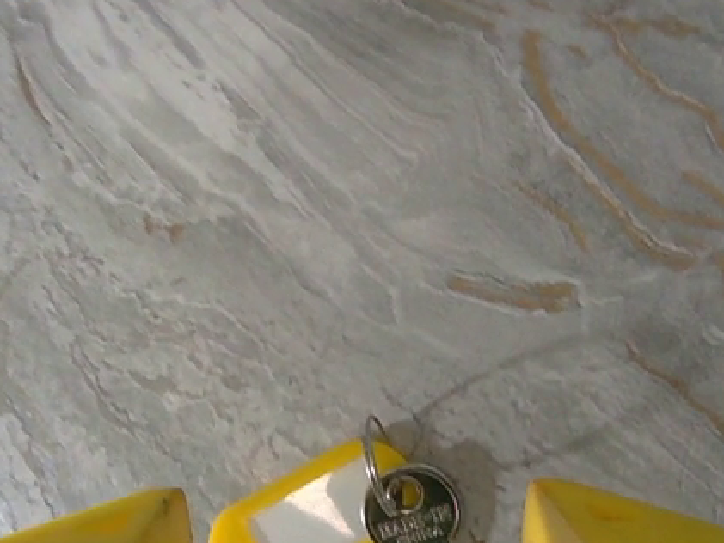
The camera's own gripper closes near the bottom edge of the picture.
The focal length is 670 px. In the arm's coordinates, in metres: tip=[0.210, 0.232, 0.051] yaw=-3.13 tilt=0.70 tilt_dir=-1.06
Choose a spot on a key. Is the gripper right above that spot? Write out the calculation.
Key: pixel (418, 528)
Going straight down, the gripper lands at: (425, 481)
Error right in the image ≈ -0.001 m
Error up in the image ≈ -0.009 m
Image right, in the arm's axes = (cos(yaw), sin(yaw)) = (cos(-3.13), sin(-3.13)) = (-1.000, -0.012)
Image up, in the arm's axes = (-sin(yaw), cos(yaw)) = (0.012, -1.000)
Move = error right · image right + error up · image up = -0.001 · (-1.000, -0.012) + (-0.009) · (0.012, -1.000) = (0.001, 0.009) m
Goal = tip + move = (0.210, 0.232) + (0.001, 0.009) = (0.211, 0.241) m
Length of the move = √(0.001² + 0.009²) = 0.009 m
Lined up (within 0.02 m)? 0.009 < 0.02, so yes
